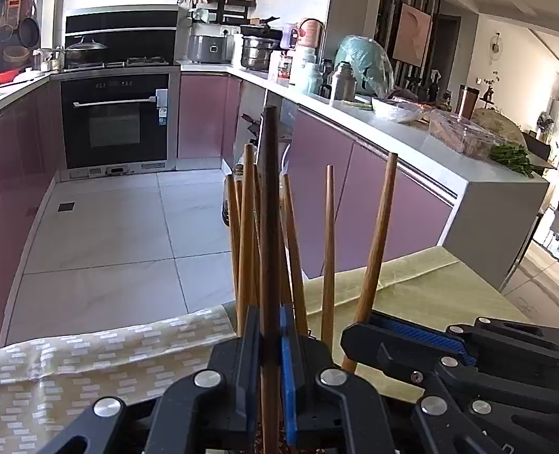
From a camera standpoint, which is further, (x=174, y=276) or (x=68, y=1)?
(x=68, y=1)

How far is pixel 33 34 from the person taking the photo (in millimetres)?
1617

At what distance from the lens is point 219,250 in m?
1.616

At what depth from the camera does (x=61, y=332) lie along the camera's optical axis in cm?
100.5

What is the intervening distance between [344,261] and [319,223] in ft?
0.670

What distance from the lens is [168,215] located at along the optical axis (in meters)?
1.814

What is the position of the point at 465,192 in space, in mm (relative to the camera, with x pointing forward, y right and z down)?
(615, 398, -74)

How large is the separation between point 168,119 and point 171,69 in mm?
355

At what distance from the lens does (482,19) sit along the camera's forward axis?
10.340 ft

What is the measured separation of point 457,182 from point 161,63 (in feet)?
6.794

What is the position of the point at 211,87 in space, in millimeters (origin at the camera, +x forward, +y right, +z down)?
(2082, -466, -971)

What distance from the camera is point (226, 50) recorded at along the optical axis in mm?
2139

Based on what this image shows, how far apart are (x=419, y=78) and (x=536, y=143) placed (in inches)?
70.26

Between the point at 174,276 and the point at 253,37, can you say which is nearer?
the point at 174,276

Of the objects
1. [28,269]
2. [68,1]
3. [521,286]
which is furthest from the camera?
[521,286]

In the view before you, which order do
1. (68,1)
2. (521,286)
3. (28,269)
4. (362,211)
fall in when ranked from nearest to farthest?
(362,211) → (28,269) → (68,1) → (521,286)

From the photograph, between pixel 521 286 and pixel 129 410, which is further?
pixel 521 286

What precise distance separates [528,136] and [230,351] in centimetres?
301.7

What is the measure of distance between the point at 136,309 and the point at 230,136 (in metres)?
1.425

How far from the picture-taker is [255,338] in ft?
0.327

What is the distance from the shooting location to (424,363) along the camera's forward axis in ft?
0.363

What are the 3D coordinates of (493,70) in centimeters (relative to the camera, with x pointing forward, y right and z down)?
(361.1, 315.6, -229.5)

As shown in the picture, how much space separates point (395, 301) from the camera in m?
0.381
